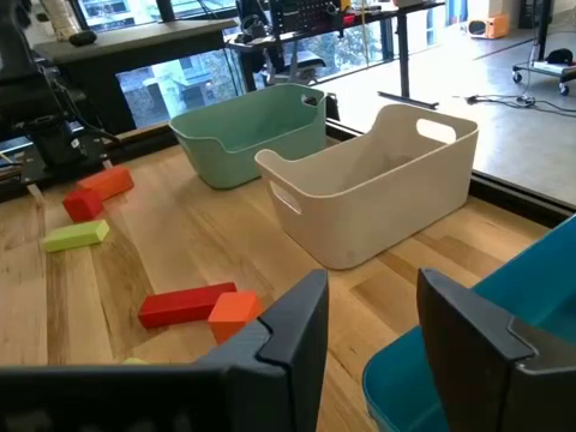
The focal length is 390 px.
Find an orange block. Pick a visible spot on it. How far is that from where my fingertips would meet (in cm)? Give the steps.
Where the fingertips would meet: pixel (377, 283), depth ≈ 10.9 cm
Orange block: pixel (238, 310), depth ≈ 28.0 cm
Forward = object depth - fingertip depth = 28.0 - 10.9 = 17.1 cm
Right of the fingertips ≈ -8.4 cm
Down from the fingertips ≈ 4.9 cm
Straight-line distance = sqrt(forward^2 + right^2 + down^2) = sqrt(17.1^2 + (-8.4)^2 + 4.9^2) = 19.7 cm
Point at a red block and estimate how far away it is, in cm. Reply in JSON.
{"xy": [181, 306], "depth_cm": 31.7}
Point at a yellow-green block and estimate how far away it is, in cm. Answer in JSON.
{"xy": [83, 234], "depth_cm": 43.7}
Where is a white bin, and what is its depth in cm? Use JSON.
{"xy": [360, 193], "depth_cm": 30.8}
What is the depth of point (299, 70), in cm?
318.5
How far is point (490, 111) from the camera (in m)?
2.972
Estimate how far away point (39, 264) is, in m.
0.425
